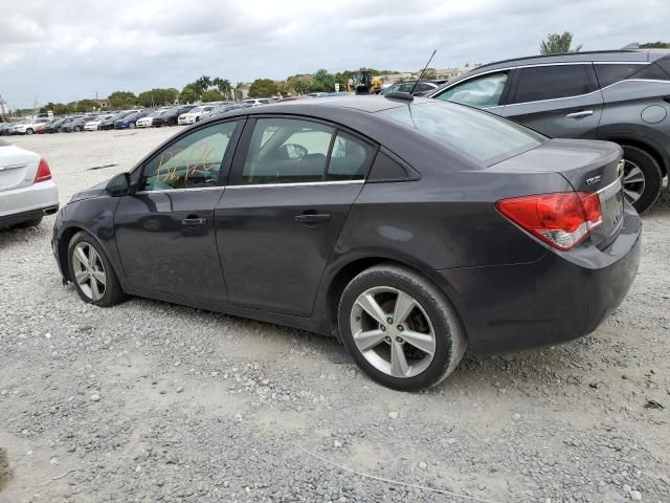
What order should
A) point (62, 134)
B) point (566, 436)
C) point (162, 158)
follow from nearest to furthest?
1. point (566, 436)
2. point (162, 158)
3. point (62, 134)

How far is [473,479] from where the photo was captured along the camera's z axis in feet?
8.07

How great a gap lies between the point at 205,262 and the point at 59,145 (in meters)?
31.7

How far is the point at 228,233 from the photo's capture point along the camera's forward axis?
3580 mm

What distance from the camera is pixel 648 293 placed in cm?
419

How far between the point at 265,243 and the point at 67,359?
1669mm

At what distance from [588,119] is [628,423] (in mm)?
4297

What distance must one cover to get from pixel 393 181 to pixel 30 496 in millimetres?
2267

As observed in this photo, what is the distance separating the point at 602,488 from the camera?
234cm

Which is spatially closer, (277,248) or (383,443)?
(383,443)

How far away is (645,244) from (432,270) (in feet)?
11.5

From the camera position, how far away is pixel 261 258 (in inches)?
137

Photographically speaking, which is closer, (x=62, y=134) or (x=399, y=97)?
(x=399, y=97)

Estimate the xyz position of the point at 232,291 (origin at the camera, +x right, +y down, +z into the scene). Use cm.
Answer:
(-67, 26, 372)

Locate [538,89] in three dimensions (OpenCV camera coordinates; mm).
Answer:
(2343, -1861, 6543)

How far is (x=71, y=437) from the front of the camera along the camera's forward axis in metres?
2.98

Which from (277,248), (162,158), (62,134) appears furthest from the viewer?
(62,134)

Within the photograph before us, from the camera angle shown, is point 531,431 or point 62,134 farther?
point 62,134

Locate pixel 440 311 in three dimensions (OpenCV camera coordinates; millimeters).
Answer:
(523, 299, 2826)

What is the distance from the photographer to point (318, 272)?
3246mm

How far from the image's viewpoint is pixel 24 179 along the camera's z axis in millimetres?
6938

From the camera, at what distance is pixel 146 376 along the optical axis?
3.57 meters

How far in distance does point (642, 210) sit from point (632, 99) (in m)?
1.19
